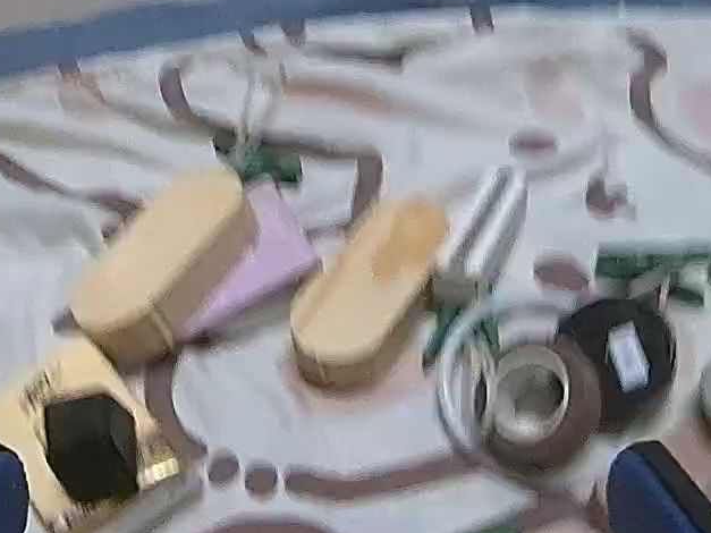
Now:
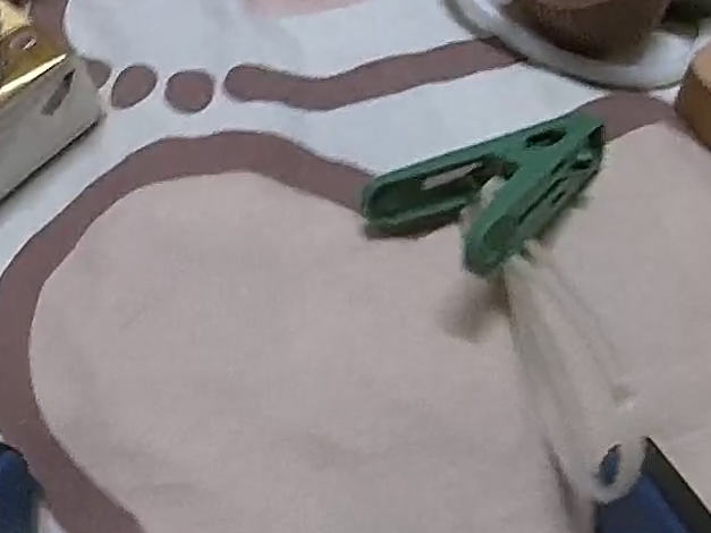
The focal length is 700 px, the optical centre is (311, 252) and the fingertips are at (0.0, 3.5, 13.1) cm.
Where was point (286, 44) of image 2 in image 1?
[326, 448]
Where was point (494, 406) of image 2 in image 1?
out of view
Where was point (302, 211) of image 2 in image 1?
out of view
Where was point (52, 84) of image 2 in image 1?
[175, 483]
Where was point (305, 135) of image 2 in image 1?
[333, 523]
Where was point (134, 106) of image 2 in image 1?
[224, 486]
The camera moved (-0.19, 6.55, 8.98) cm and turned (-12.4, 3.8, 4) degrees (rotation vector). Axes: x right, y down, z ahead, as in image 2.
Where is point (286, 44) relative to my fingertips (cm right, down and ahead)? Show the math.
Match in image 1: (326, 448)
Lens distortion: small
Corrected for the turn = (326, 448) rotated by (12.4, -3.8, -4) degrees = (288, 292)
Parallax in y = 292 - 44 = 248 px
Pixels from centre = 292 - 252 = 40 px
Depth = (focal length * move down - pixels from centre * move ahead) / parallax = (700 * 6.55 - 40 * 8.98) / 248 = (4585 - 359.2) / 248 = 4225.8 / 248 = 17.0 cm
Right of the camera = (x - centre x) * depth / focal length = (286 - 311) * 17.0 / 700 = -0.6 cm
Down from the camera = (y - centre y) * depth / focal length = (44 - 252) * 17.0 / 700 = -5.1 cm
From the fingertips = (right, down, depth) - fingertips = (-0.6, -5.1, 17.0) - (0.0, 3.5, 13.1) = (-0.6, -8.6, 3.9) cm
Between the fingers? no
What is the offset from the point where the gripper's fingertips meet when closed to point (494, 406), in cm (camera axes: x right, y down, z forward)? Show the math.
Match in image 1: out of view, so can't triangulate
Depth: about 11.4 cm
Right of the camera: about 3.1 cm
Down from the camera: about 2.6 cm
From the fingertips = (right, down, depth) - fingertips = (3.1, 2.6, 11.4) - (0.0, 3.5, 13.1) = (3.1, -0.9, -1.7) cm
Between the fingers? maybe
